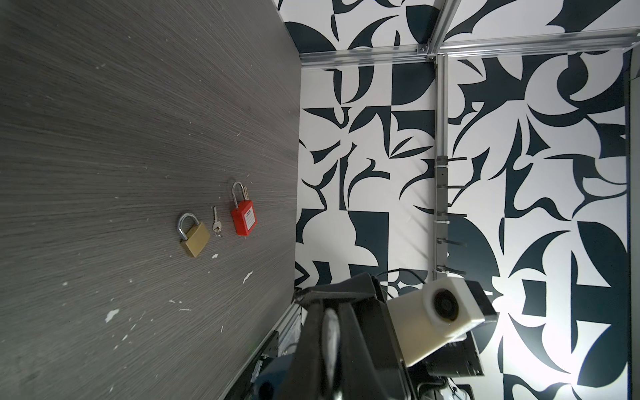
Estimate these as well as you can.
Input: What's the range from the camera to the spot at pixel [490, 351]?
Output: 65.8 cm
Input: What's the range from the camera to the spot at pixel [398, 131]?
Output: 72.7 cm
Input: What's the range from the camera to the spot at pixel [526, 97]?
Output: 66.5 cm
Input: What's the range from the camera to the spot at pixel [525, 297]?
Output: 64.8 cm
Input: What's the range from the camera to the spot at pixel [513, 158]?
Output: 66.5 cm
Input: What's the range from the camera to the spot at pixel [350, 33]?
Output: 66.8 cm
